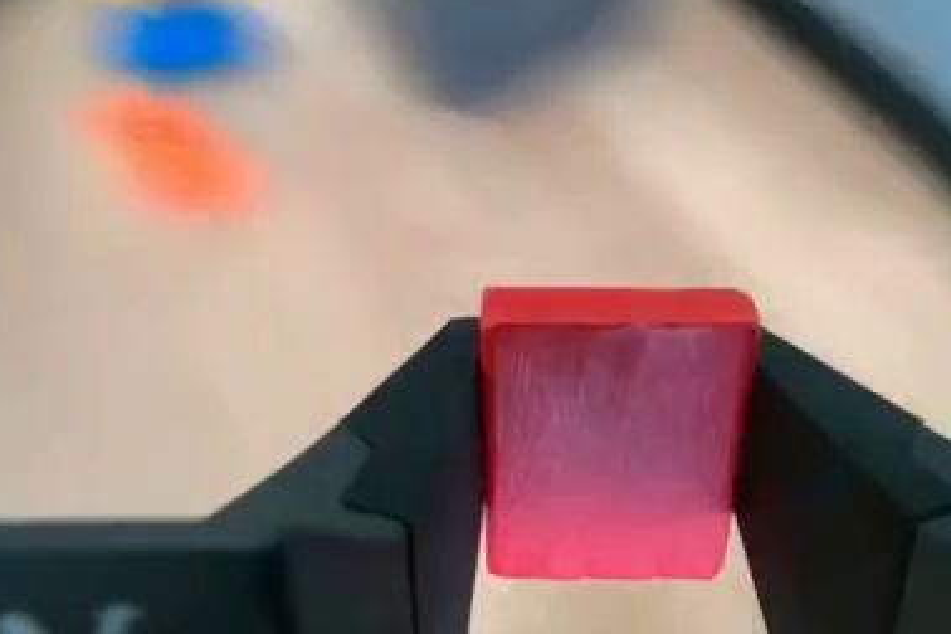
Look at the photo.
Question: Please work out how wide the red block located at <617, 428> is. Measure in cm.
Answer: 2.9 cm

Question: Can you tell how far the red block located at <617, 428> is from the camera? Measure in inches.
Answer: 3.6 in

